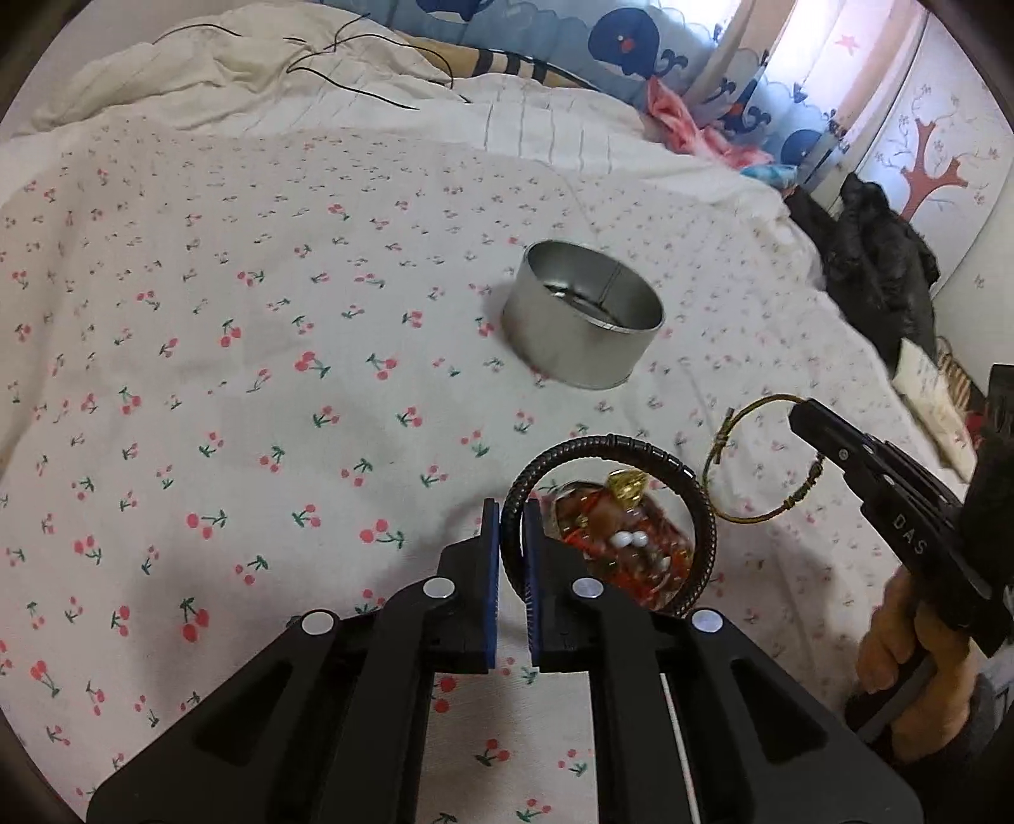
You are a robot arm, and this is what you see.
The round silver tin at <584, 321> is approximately 92 millimeters in width.
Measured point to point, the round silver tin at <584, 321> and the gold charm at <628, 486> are 90 millimeters apart.
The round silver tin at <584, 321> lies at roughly 205 millimeters from the camera.
